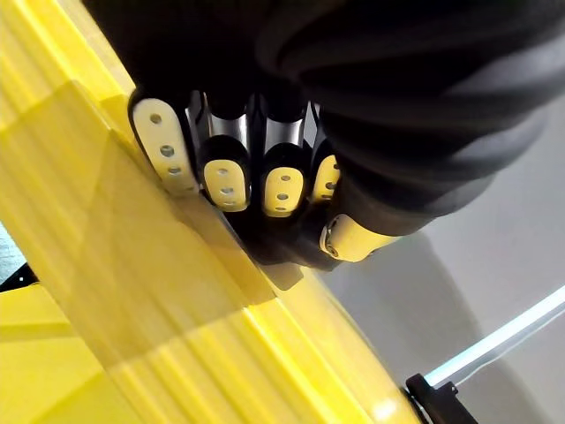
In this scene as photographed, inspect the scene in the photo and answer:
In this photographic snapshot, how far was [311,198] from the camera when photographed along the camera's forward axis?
97mm

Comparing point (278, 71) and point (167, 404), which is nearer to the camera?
point (278, 71)

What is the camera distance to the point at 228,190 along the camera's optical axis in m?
0.090

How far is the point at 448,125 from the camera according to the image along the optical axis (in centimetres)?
5.2

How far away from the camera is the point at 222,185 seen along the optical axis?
89 millimetres

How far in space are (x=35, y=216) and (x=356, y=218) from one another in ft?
0.406

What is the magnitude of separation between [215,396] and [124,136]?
8.6cm

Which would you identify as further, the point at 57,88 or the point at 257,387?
the point at 57,88

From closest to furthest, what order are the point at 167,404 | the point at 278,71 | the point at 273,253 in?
the point at 278,71
the point at 167,404
the point at 273,253

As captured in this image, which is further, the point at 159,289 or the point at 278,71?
the point at 159,289

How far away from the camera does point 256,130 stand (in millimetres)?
92

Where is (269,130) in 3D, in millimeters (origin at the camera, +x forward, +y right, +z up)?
(91, -5, 31)

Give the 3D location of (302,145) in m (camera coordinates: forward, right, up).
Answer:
(0.097, 0.006, 0.028)

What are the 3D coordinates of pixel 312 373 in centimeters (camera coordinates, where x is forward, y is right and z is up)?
(7.0, 0.7, -4.0)

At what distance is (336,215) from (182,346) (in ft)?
0.218

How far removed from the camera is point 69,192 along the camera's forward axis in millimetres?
99

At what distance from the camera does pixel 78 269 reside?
0.106m

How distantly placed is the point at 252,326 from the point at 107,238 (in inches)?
2.73

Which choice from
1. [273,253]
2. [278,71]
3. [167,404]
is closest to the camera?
[278,71]

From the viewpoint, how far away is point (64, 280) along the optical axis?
0.106m

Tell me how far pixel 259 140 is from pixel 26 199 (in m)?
0.095

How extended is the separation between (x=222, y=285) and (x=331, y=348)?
0.484ft

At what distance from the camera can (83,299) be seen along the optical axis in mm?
104
